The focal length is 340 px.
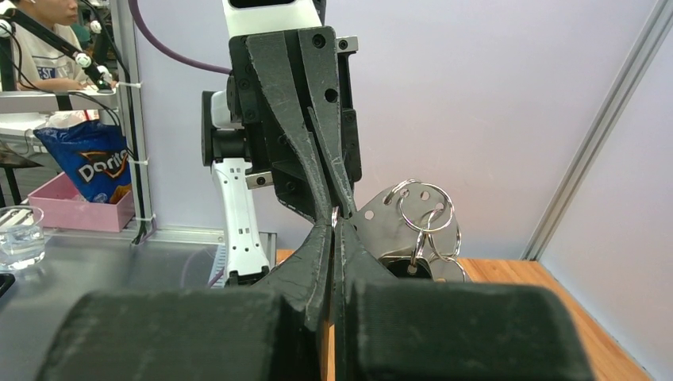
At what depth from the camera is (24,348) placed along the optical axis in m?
0.499

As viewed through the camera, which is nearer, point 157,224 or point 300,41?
point 300,41

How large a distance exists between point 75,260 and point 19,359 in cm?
21.3

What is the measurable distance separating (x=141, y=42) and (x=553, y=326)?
74.0 cm

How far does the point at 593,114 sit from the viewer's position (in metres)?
0.796

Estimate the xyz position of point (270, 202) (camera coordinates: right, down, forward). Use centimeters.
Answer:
(-14.9, 3.4, 80.7)

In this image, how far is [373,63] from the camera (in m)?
0.686

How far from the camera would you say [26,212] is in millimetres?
666

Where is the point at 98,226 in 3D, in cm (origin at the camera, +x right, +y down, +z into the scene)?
(-51.2, 8.3, 73.7)

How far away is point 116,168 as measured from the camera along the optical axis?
0.723 meters

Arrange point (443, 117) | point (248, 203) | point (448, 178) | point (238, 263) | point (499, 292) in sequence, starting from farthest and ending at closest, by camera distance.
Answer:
point (448, 178), point (443, 117), point (248, 203), point (238, 263), point (499, 292)

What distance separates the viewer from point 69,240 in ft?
2.328

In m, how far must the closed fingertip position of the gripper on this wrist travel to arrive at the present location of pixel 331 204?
0.017

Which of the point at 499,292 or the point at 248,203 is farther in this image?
the point at 248,203

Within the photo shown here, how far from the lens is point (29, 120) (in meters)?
0.906

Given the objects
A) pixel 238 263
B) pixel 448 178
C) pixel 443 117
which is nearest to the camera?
pixel 238 263

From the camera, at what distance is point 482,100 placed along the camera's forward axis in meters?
0.748

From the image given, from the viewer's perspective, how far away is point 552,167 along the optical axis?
33.42 inches

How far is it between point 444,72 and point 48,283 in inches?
33.85

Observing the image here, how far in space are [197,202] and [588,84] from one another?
36.44 inches

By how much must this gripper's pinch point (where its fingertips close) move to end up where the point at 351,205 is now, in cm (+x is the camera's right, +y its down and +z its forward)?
(1.5, -1.0, 1.0)

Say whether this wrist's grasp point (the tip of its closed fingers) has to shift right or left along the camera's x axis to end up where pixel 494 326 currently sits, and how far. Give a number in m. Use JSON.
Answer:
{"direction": "right", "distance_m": 0.021}

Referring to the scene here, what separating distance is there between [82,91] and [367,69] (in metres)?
0.540

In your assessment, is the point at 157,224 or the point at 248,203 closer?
the point at 248,203

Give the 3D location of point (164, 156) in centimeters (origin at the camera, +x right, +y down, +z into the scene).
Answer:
(-35.6, -6.7, 71.7)

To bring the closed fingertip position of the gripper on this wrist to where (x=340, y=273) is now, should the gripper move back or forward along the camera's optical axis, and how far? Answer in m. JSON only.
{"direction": "back", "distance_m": 0.061}

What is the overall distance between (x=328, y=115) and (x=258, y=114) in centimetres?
4.9
